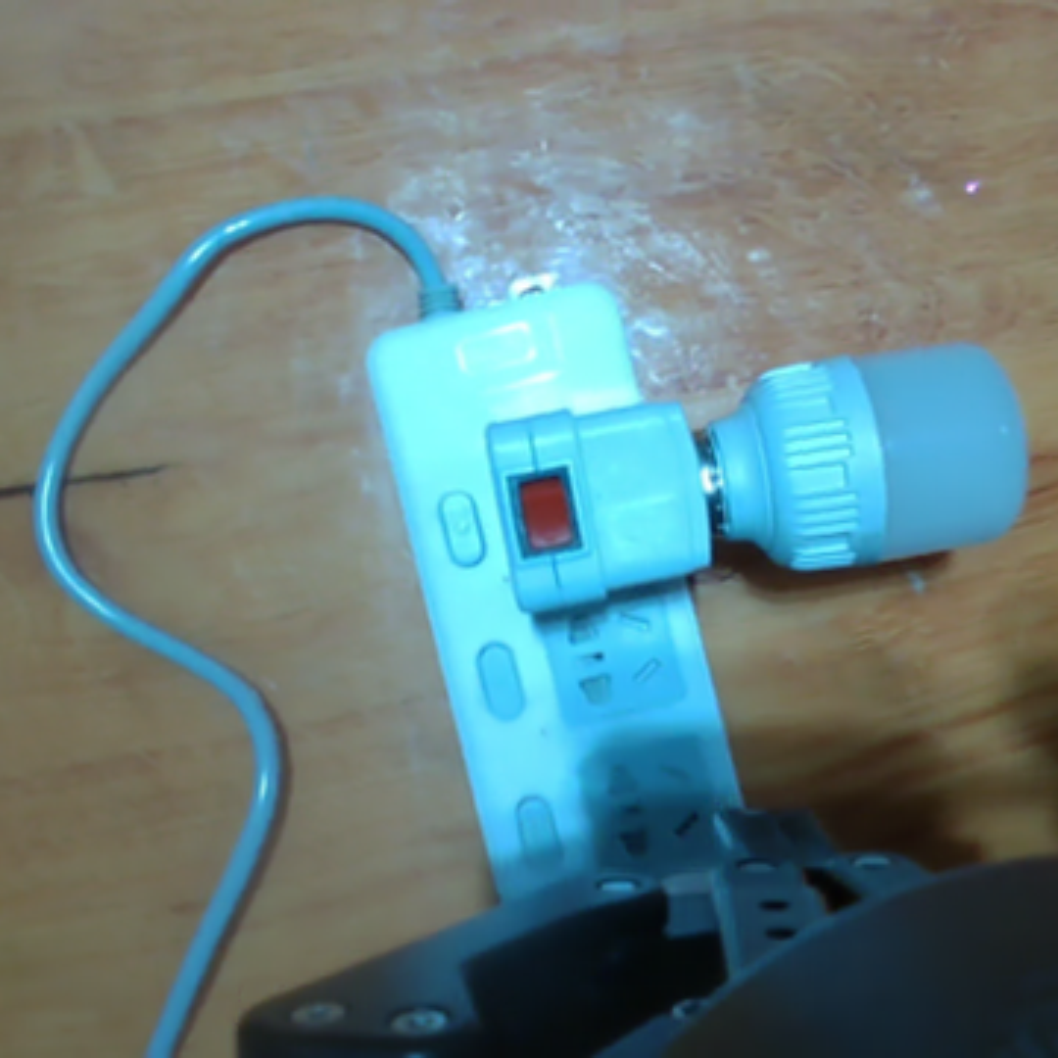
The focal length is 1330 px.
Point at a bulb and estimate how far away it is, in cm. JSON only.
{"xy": [862, 456], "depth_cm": 29.0}
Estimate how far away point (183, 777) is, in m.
0.388
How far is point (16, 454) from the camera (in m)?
0.390
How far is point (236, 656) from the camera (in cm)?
38.8
